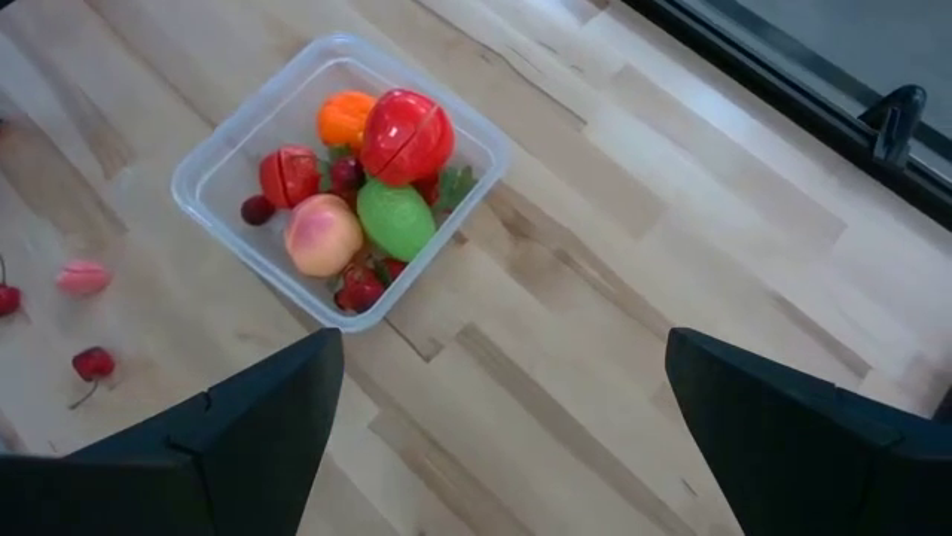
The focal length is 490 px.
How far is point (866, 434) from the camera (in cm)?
6.2
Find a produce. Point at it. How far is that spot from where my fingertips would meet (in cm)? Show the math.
Where the fingertips would meet: at (522, 349), depth ≈ 10.9 cm
Produce: at (322, 233), depth ≈ 32.1 cm
Forward = object depth - fingertip depth = 32.1 - 10.9 = 21.2 cm
Right of the fingertips ≈ -11.2 cm
Down from the fingertips ≈ -4.1 cm
Straight-line distance = √(forward² + right² + down²) = √(21.2² + (-11.2)² + (-4.1)²) = 24.3 cm
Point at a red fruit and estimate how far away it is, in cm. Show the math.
Location: (289, 176)
Edges: (262, 191), (317, 159)
Size in the image = √((317 - 262)² + (191 - 159)²) = 64 px
Physical size ≈ 4.5 cm
Distance from the camera = focal length × physical size / size in the image = 490 × 4.5 / 64 = 34.5 cm
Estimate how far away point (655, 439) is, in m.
0.326
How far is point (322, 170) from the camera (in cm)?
34.2
